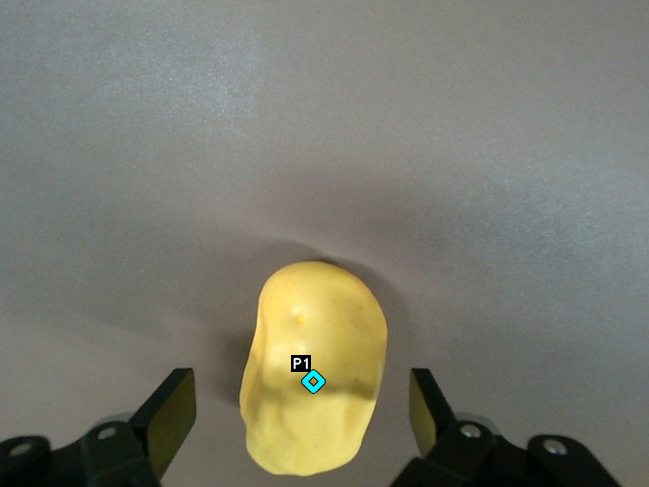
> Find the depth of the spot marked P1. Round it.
5 in
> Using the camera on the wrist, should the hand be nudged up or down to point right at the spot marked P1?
up
